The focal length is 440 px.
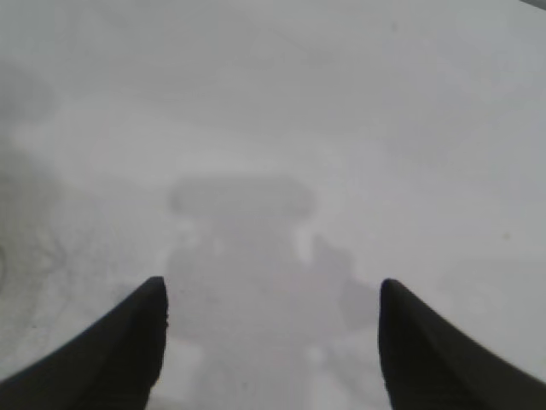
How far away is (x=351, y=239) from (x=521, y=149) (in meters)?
0.125

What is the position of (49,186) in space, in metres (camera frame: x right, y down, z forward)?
(-0.131, -0.005, 0.254)

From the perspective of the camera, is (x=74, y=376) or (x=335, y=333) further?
(x=335, y=333)

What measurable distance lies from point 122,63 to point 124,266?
0.396 ft

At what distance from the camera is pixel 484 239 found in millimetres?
273

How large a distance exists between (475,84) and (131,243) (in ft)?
0.774

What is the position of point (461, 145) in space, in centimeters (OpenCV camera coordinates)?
(11.8, -3.2, 27.8)

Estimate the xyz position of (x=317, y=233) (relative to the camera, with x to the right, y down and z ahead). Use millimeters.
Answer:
(25, 23, 264)

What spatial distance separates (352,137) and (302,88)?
0.145 feet

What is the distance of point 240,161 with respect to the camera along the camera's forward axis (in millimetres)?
265

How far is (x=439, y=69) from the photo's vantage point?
11.13 inches

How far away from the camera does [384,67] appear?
28.0 centimetres

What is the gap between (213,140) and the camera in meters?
0.265

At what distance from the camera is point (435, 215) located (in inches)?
10.71

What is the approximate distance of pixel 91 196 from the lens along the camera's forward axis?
25.6cm

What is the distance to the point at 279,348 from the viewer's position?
0.837ft

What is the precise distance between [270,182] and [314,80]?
7.0cm

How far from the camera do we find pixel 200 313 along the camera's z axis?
0.832 ft

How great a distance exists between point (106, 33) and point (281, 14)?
0.353 feet

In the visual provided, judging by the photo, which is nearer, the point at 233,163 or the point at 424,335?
the point at 424,335
